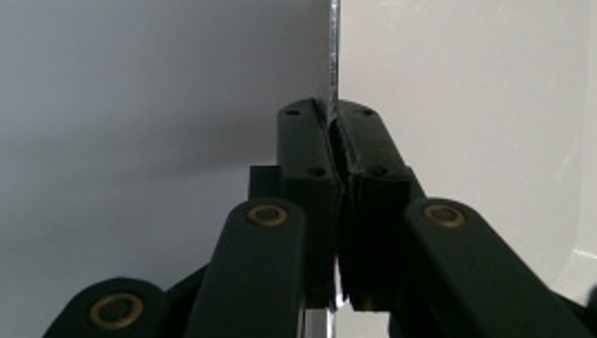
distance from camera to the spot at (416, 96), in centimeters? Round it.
Roughly 16 cm.
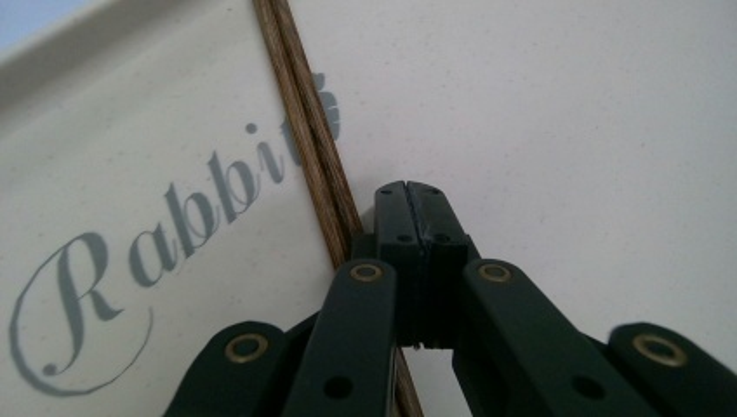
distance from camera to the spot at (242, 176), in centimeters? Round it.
Roughly 10 cm.
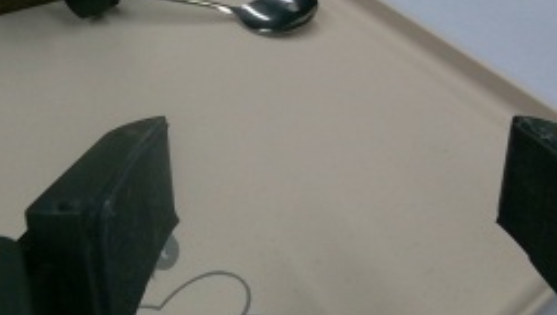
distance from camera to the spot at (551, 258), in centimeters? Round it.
Roughly 8 cm.
